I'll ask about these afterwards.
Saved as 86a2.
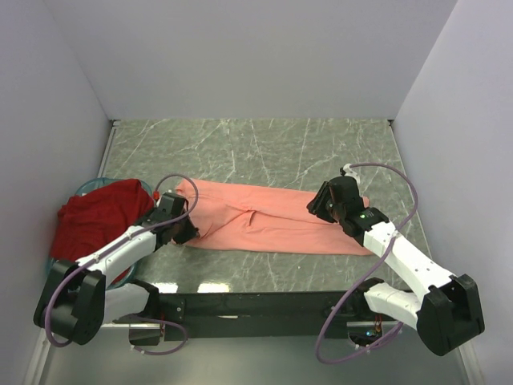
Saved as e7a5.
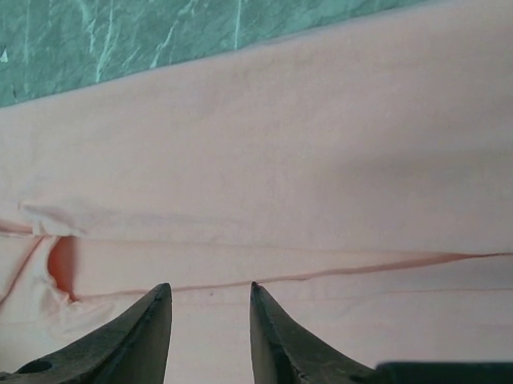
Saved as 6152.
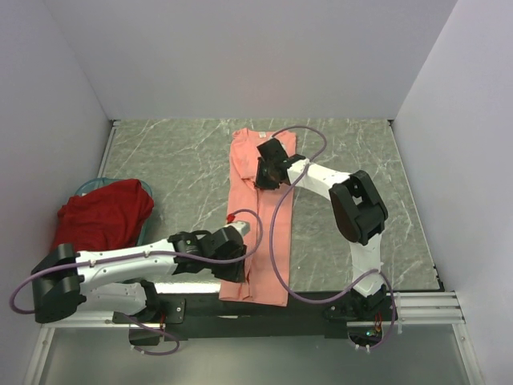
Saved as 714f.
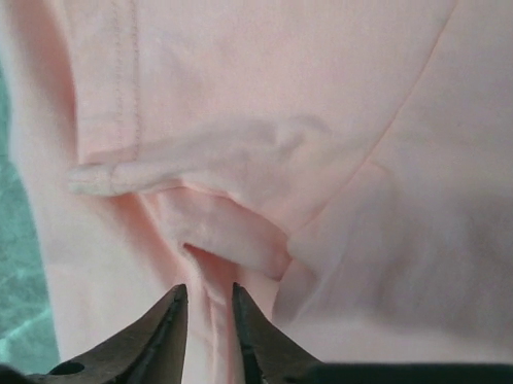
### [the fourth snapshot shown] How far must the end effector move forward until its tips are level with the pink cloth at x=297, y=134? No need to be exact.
42 mm

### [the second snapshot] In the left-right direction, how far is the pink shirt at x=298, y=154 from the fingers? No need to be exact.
47 mm to the right

